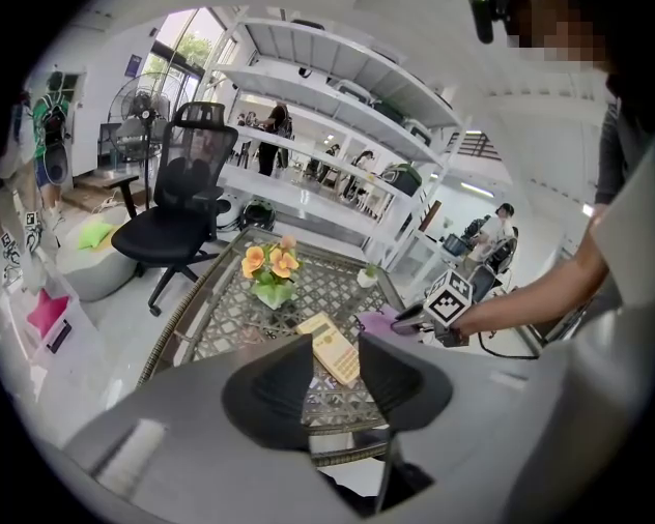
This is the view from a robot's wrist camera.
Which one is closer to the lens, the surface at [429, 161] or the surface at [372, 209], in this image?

the surface at [429, 161]

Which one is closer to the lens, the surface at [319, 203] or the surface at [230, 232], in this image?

the surface at [230, 232]

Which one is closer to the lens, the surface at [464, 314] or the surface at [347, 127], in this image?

the surface at [464, 314]

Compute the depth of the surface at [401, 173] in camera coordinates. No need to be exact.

1.1 m

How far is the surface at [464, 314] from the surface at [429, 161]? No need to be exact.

1.4 m

